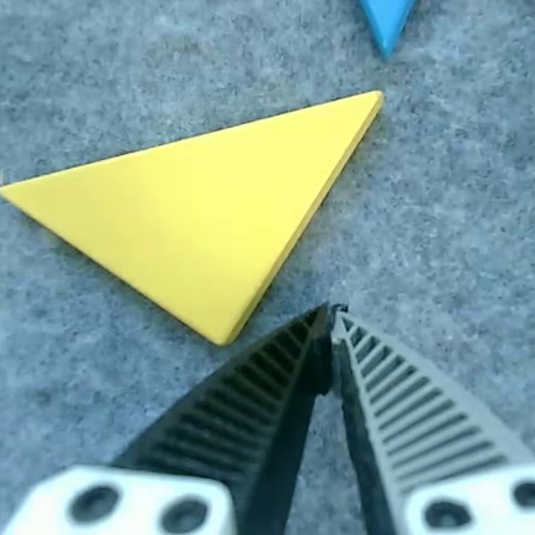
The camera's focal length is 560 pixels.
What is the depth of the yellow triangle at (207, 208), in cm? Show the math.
True size: about 4.5 cm
Edge pixels: (189, 138), (239, 333)
Size in pixels = sqrt((239 - 189)^2 + (333 - 138)^2) = 201 px
Depth = focal length * true size / size in pixels = 560 * 4.5 / 201 = 12.5 cm
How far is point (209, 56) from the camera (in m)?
0.14
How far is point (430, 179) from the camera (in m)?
0.13
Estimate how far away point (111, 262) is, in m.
0.12
